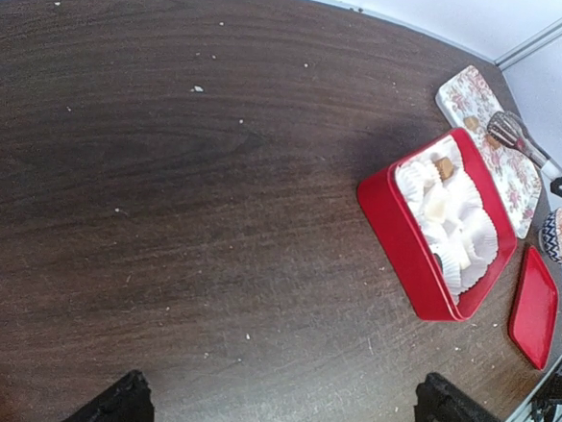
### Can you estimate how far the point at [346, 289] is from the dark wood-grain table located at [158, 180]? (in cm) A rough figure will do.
20

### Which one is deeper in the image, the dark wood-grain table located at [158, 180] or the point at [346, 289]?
point at [346, 289]

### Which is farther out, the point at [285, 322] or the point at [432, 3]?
point at [432, 3]

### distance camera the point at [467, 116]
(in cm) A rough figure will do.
48

